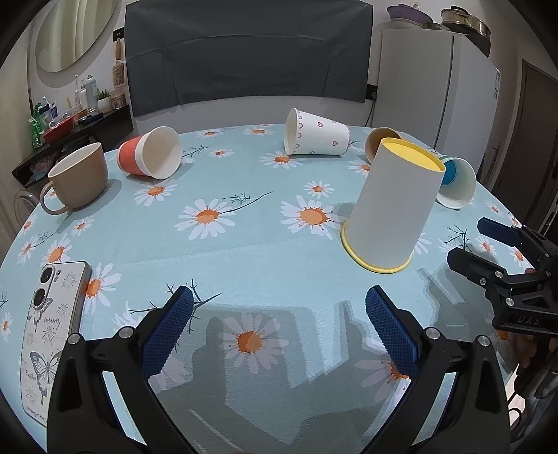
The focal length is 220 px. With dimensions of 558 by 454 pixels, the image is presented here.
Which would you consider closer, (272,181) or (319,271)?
(319,271)

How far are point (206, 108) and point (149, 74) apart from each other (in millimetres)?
336

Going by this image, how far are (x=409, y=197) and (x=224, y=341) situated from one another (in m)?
0.148

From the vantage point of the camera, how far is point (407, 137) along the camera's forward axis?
50.5 centimetres

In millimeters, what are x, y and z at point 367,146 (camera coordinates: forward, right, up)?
(308, 144, 131)

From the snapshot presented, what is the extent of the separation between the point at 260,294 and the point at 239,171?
0.182 metres

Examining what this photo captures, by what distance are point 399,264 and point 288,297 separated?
96 millimetres

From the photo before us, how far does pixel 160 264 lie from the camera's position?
155mm

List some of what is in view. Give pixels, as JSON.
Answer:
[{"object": "phone", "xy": [49, 325]}, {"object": "beige mug", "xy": [78, 178]}]

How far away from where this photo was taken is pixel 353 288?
5.80 inches

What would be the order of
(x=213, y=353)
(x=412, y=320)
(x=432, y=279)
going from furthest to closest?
(x=432, y=279) → (x=213, y=353) → (x=412, y=320)

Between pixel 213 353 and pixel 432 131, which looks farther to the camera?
pixel 432 131

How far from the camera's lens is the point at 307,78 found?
0.808m

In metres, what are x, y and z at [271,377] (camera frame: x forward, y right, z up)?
(0.100, -0.004, -0.084)

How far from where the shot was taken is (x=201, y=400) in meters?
0.085

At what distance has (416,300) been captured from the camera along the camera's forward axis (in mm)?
136

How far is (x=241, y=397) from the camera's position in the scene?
0.089 m

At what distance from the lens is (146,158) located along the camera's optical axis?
0.221m
